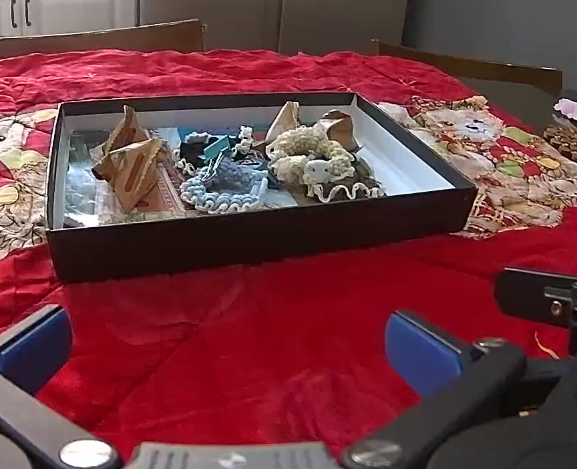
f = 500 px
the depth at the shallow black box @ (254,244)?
around 325 mm
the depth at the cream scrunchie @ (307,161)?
around 396 mm
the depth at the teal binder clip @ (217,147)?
around 399 mm
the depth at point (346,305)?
around 312 mm
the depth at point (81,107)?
around 437 mm
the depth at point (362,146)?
around 506 mm
